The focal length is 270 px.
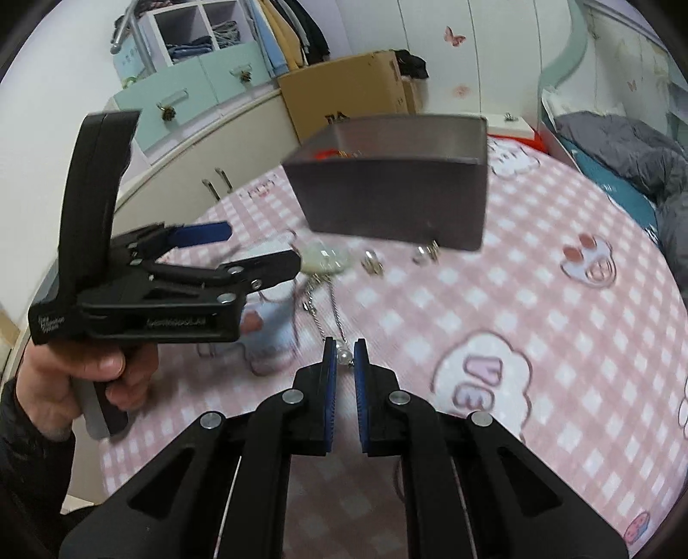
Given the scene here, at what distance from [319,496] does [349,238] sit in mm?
174

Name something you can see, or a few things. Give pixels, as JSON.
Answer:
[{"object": "necklace", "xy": [325, 297]}]

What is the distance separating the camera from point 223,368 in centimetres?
15.5

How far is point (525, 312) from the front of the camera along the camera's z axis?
0.12 meters

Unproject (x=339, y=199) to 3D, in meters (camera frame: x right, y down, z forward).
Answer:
(-0.003, -0.056, 0.178)

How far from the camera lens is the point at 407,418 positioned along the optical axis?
64 mm

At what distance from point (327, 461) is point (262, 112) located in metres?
1.09

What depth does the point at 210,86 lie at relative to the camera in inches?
27.18

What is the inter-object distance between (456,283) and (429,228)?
0.04 m

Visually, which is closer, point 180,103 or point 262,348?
point 262,348

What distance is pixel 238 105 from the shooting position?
2.776ft

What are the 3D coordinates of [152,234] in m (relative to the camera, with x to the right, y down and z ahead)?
(-0.142, -0.034, 0.159)

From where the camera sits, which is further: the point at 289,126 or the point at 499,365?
the point at 289,126

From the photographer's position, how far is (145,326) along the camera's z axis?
89 mm

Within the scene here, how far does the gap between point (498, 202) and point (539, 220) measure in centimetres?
3.9

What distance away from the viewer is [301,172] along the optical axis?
171 millimetres

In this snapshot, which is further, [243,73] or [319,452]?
[243,73]

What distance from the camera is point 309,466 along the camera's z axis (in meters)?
0.10
